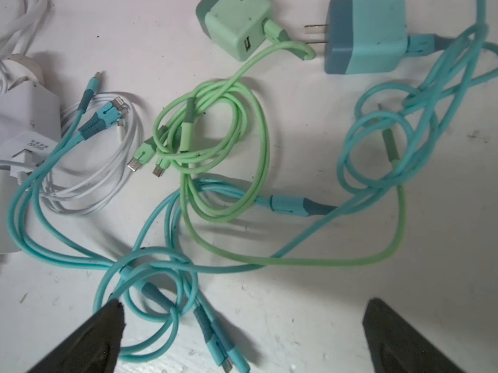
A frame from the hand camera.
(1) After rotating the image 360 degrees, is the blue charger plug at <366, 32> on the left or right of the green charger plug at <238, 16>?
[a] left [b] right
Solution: b
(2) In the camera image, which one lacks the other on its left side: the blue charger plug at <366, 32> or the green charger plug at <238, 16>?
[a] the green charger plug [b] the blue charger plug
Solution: a
